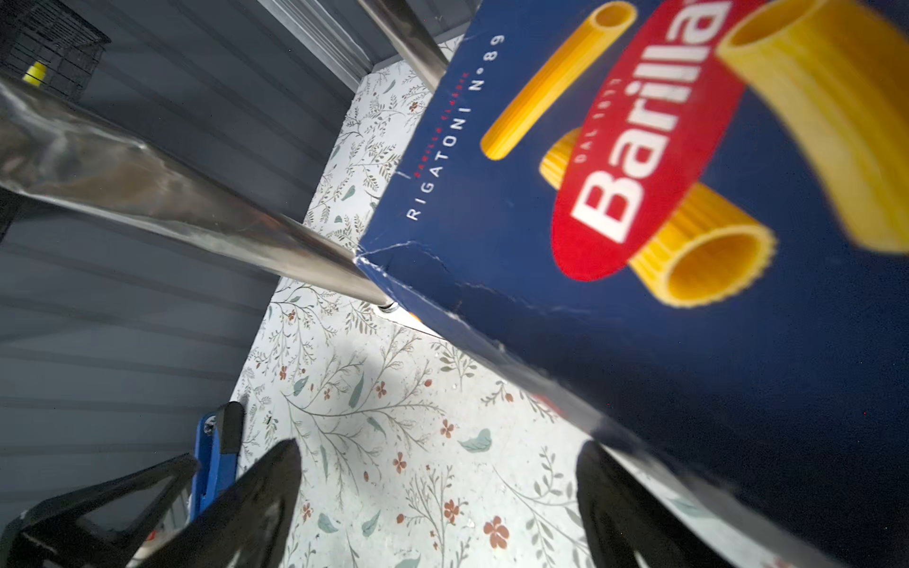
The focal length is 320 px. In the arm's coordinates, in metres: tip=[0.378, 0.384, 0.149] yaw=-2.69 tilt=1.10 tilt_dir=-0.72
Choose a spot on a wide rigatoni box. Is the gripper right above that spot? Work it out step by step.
Wide rigatoni box: at (639, 197)
Going straight down, the gripper lands at: (434, 458)
Gap right in the picture: about 0.069 m
Gap up in the picture: about 0.053 m
Picture right, in the arm's axes = (cos(yaw), sin(yaw)) = (cos(-2.69), sin(-2.69)) = (-0.900, -0.436)
Picture up, in the arm's axes = (-sin(yaw), cos(yaw)) = (0.436, -0.900)
Move = gap right * picture right + gap up * picture up = 0.069 * (-0.900, -0.436) + 0.053 * (0.436, -0.900) = (-0.039, -0.078) m
Goal = tip + move = (0.378, 0.384) + (-0.039, -0.078) = (0.339, 0.306) m
Distance to move = sqrt((-0.039)^2 + (-0.078)^2) = 0.087 m
Lined up (within 0.02 m)? 0.087 >= 0.02, so no
